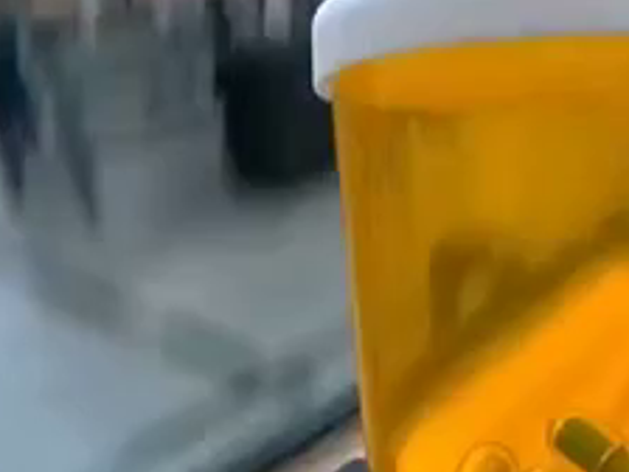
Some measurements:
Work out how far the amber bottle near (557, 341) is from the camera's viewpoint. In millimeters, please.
82 millimeters
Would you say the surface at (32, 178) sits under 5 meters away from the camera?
yep
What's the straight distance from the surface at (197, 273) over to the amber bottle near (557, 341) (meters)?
3.008 meters
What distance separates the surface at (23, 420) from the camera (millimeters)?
2319 millimeters
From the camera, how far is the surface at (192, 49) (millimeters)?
4056 millimeters
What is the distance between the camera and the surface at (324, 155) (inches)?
142.2 inches
